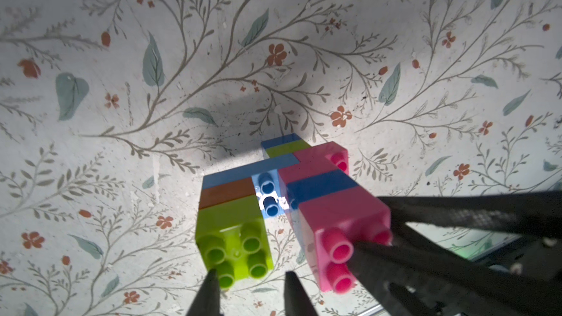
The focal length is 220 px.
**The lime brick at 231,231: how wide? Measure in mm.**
About 30 mm

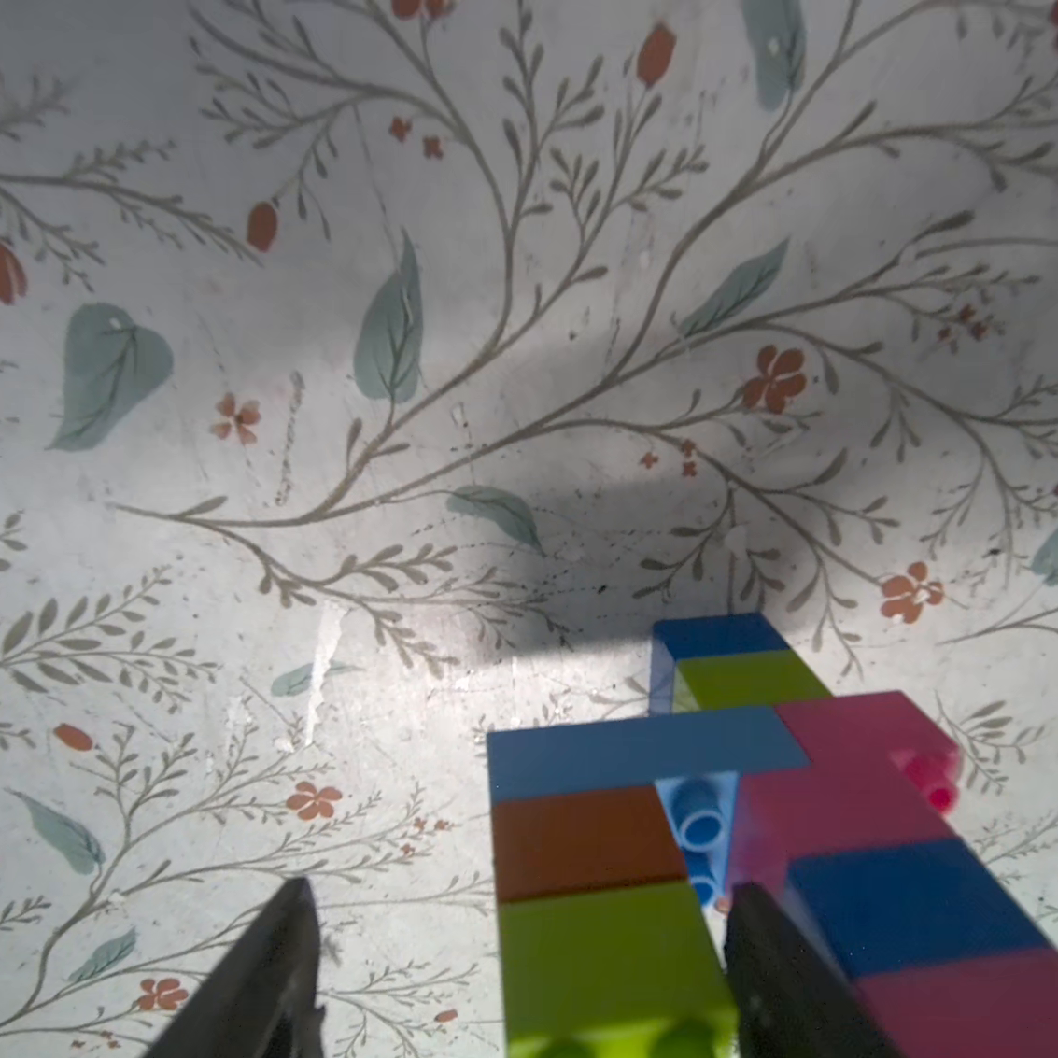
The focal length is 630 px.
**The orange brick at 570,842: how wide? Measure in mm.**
About 16 mm

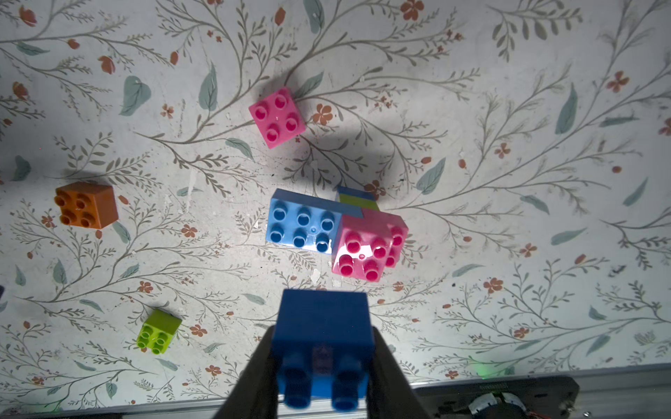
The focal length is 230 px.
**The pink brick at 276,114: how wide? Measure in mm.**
About 32 mm

